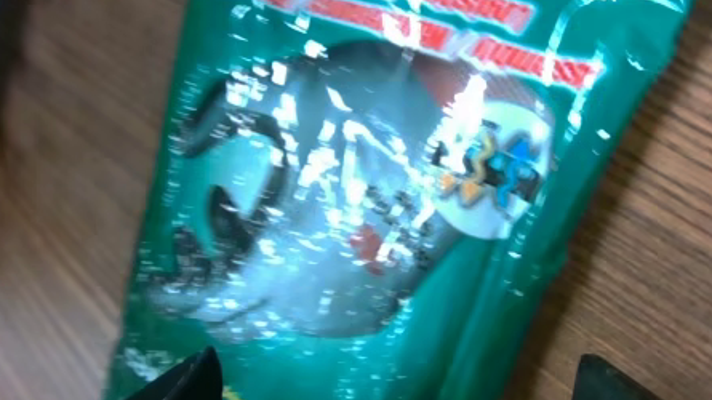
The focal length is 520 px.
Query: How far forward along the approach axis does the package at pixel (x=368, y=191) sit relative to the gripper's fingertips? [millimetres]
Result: approx. 48 millimetres
